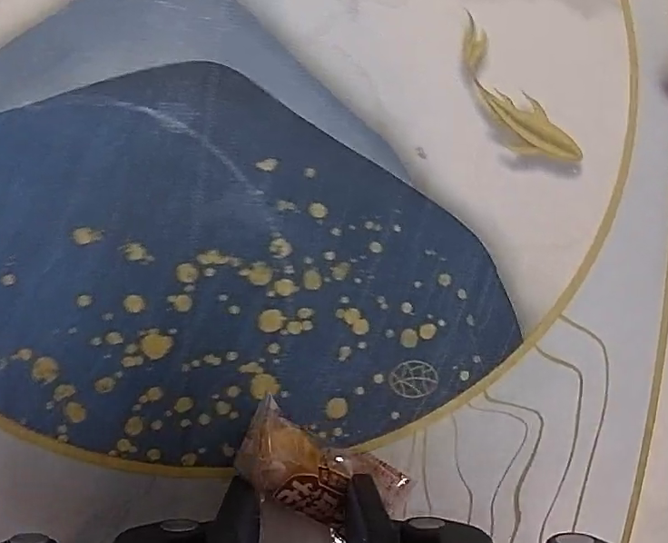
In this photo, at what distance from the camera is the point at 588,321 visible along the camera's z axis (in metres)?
0.19

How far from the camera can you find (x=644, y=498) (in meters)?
0.20

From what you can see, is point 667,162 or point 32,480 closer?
point 32,480

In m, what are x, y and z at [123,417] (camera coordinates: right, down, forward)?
(-0.052, 0.036, 0.161)

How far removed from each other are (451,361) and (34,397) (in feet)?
0.36

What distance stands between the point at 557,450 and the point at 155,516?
0.386ft

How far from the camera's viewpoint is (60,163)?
0.510 ft

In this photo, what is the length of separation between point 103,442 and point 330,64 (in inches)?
4.43

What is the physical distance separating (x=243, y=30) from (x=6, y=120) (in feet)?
0.21

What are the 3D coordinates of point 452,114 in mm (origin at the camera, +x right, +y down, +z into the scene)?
(32, -43, 181)

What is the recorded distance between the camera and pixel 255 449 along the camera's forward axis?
148mm

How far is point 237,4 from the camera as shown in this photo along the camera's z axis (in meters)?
0.17

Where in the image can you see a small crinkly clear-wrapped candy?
[308,467]

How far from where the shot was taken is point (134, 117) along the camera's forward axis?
0.524 feet

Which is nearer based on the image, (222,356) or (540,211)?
(222,356)

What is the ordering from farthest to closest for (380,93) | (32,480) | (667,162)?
(667,162), (380,93), (32,480)

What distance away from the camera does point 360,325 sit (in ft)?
0.57

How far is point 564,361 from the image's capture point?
191 mm
